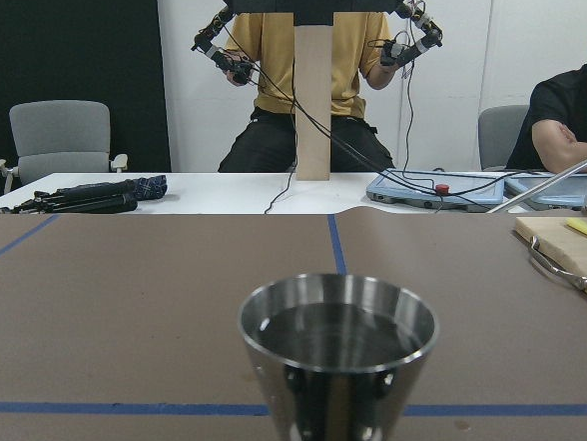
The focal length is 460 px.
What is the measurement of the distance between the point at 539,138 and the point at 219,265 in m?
1.231

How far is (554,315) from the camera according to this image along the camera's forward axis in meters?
0.408

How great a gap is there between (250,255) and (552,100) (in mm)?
1283

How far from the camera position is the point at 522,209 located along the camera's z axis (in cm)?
102.0

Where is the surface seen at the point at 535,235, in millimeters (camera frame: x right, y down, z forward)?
(285, 18, 547)

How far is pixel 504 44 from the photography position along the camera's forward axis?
93.86 inches

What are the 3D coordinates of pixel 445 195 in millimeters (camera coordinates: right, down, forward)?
(329, -54, 1003)

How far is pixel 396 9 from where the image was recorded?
1.151m

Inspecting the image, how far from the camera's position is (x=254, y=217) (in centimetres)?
66.6

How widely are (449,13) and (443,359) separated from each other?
93.72 inches

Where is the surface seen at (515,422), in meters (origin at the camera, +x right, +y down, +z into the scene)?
(0.139, 0.126, 0.290)

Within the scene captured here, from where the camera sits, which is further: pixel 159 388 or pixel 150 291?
pixel 150 291

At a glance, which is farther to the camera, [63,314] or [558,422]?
[63,314]

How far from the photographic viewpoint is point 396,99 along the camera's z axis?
2468 millimetres

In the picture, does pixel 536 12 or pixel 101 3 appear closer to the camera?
pixel 101 3

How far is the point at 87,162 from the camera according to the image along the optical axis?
222.1 cm

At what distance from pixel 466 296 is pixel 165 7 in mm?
2292

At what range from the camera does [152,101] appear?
2.301 m

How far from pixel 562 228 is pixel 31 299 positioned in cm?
59.0

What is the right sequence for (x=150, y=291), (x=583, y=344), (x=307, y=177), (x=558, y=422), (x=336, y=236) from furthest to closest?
(x=307, y=177), (x=336, y=236), (x=150, y=291), (x=583, y=344), (x=558, y=422)

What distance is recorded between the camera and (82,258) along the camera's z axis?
20.93 inches

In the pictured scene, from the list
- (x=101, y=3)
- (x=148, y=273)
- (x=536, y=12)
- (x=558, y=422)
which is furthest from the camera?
(x=536, y=12)

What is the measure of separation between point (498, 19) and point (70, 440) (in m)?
2.635
